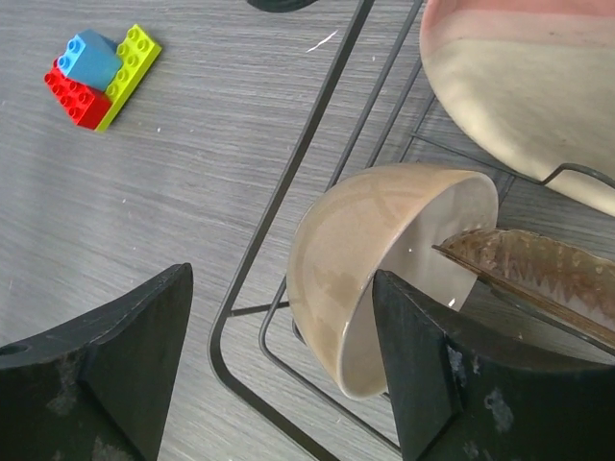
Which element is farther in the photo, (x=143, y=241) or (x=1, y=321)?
(x=1, y=321)

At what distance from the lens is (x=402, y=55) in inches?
11.00

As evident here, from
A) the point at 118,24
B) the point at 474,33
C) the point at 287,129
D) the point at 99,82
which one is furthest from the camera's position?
the point at 118,24

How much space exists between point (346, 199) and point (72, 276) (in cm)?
33.8

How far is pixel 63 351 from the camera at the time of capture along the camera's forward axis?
0.229ft

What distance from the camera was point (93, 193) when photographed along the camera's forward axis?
1.277ft

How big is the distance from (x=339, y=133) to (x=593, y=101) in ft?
0.538

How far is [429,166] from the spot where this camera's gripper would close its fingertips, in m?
0.080

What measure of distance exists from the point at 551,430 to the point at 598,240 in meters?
0.221

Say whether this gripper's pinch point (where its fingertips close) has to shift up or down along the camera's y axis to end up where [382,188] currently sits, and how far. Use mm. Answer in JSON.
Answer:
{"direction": "up", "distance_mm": 34}

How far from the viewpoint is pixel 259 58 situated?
0.322 meters

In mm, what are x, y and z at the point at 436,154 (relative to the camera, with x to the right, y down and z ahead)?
(82, -49, 269)

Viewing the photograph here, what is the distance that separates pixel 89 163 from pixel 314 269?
1.042 feet

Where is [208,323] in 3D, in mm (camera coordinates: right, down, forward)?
(-81, 75, 333)

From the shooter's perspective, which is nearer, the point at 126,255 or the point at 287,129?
the point at 287,129

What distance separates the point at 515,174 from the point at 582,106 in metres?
0.089

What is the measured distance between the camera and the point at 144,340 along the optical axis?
0.100m

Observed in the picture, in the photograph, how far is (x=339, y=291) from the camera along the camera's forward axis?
0.506ft

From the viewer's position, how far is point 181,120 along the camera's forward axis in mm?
350

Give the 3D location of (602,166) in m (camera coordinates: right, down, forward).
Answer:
(0.123, -0.027, 0.178)

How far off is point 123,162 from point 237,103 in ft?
0.425

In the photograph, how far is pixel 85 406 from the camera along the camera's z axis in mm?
71

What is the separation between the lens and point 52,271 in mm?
409

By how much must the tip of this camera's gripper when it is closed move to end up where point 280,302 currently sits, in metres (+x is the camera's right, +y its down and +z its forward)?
(-0.010, 0.036, 0.157)

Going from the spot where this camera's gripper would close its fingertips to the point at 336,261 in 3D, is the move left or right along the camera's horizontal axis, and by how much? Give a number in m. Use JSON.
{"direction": "right", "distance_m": 0.021}

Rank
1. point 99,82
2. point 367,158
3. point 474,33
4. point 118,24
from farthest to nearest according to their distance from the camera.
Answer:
point 118,24, point 99,82, point 367,158, point 474,33
